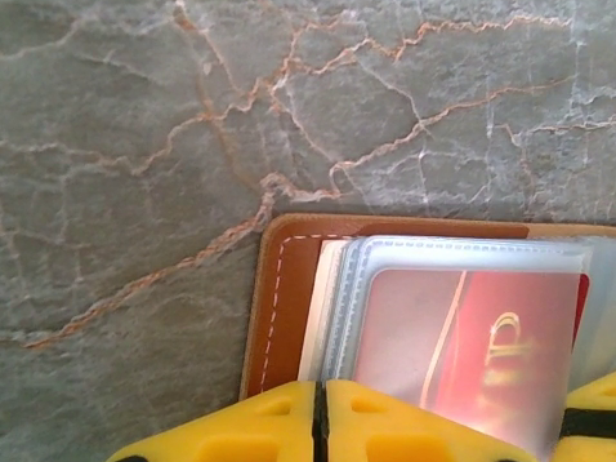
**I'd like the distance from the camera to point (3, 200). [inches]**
2.6 inches

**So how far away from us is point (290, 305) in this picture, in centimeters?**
8.8 centimeters

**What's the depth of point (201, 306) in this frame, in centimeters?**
8.2 centimeters

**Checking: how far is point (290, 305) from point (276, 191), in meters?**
0.020 meters

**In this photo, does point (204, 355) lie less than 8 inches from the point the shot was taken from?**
yes

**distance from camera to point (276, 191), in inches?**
3.2 inches

